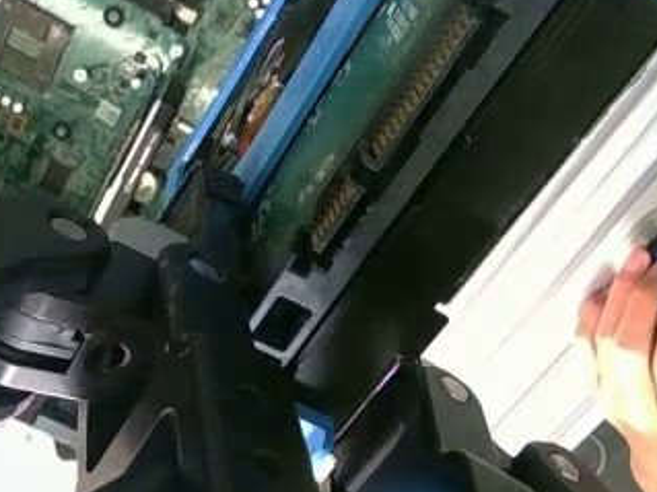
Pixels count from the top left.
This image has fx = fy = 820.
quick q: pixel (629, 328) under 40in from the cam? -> Yes.
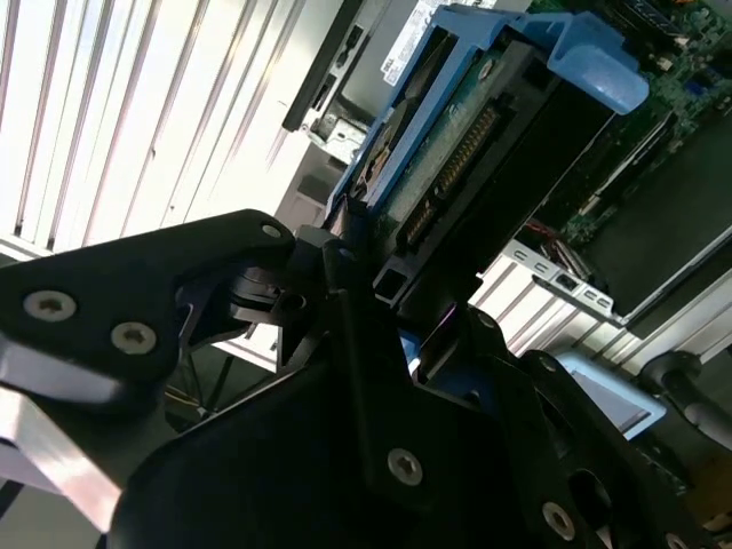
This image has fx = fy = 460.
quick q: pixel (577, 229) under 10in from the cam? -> No.
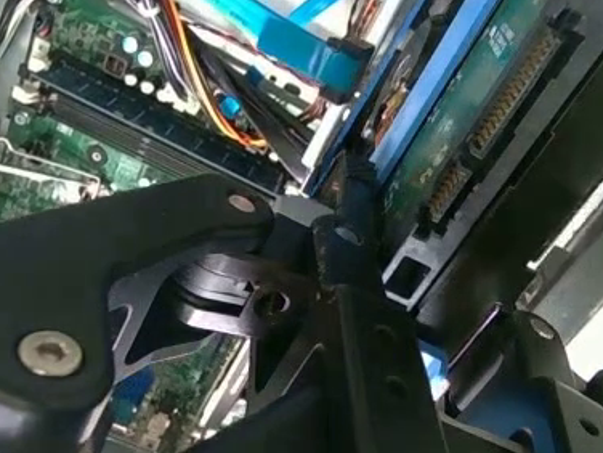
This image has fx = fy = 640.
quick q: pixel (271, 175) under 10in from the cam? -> No.
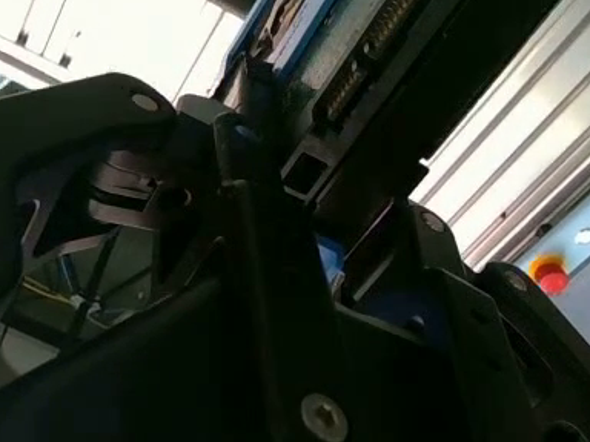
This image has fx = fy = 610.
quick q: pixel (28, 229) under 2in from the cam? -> No.
